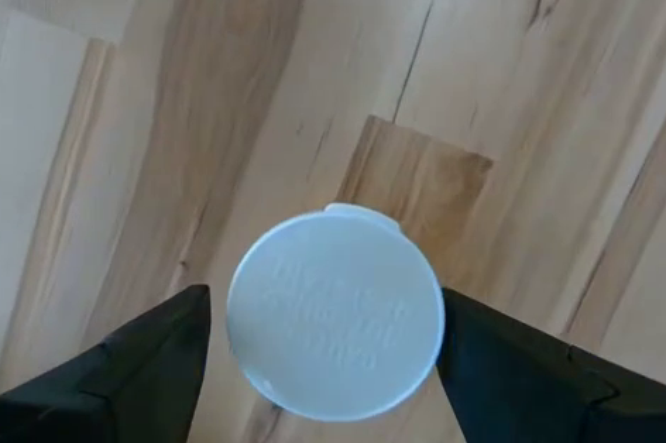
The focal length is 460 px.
[request] will need to grip the white-capped bottle, how wide is it
Answer in a sentence.
[reply] A grasp on the white-capped bottle requires a jaw opening of about 4.3 centimetres.
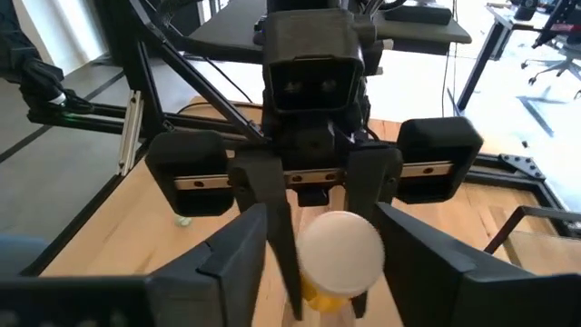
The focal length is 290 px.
[request] will need to grip the cap, how wide is it
Answer in a sentence.
[reply] A grasp on the cap requires a jaw opening of about 2.6 centimetres.
